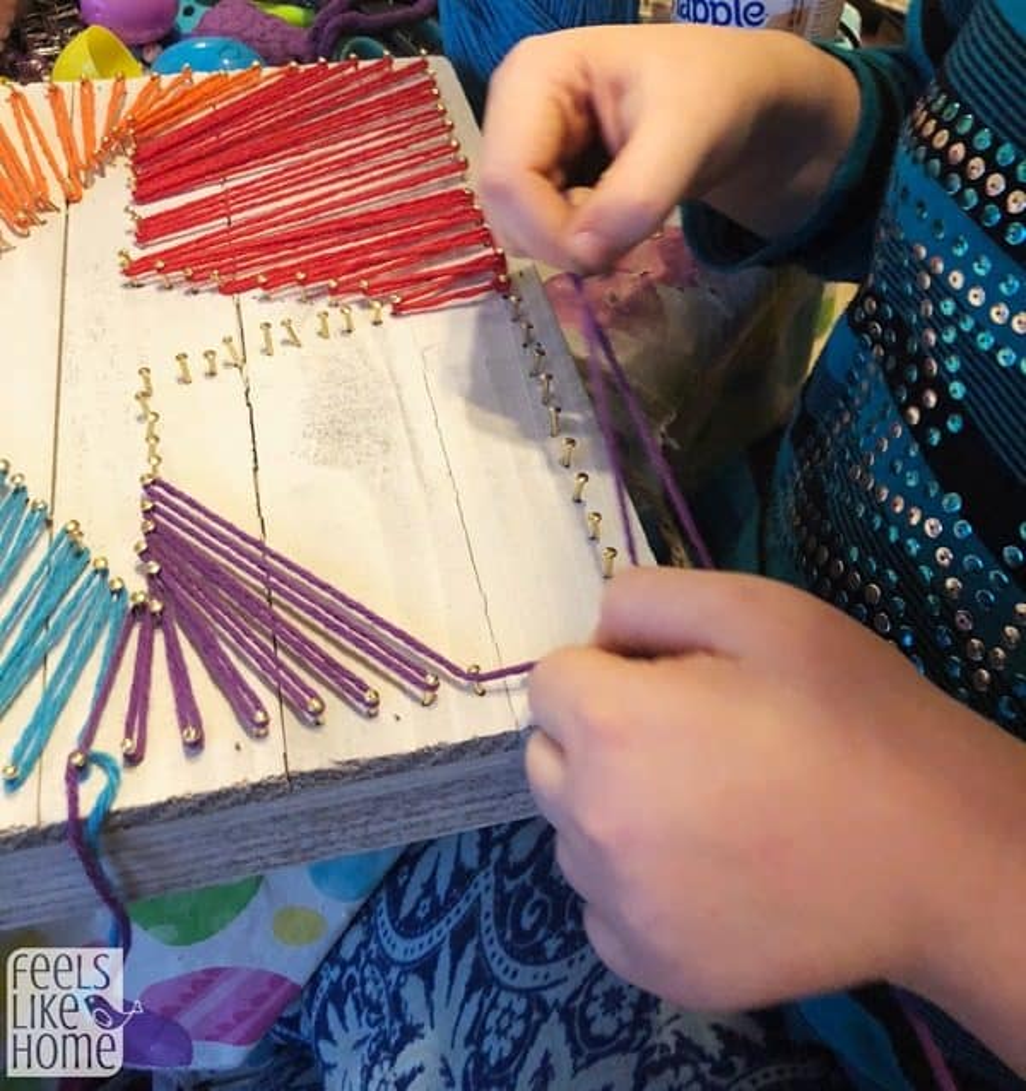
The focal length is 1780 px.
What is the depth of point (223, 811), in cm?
55.5
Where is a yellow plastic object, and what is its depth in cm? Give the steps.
Position in the image: (94, 57)
Opposite edges: (55, 62), (134, 57)
Apparent size = √((134 - 55)² + (62 - 57)²) = 79 px
Real size ≈ 3.8 cm
Distance from the camera = focal length · real size / apparent size = 1780 · 3.8 / 79 = 85.6 cm
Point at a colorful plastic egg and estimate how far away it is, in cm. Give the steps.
Position in the image: (206, 55)
Opposite edges: (154, 62), (259, 53)
Apparent size = √((259 - 154)² + (62 - 53)²) = 105 px
Real size ≈ 5.0 cm
Distance from the camera = focal length · real size / apparent size = 1780 · 5.0 / 105 = 84.8 cm
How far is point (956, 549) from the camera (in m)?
0.603
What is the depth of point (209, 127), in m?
0.764
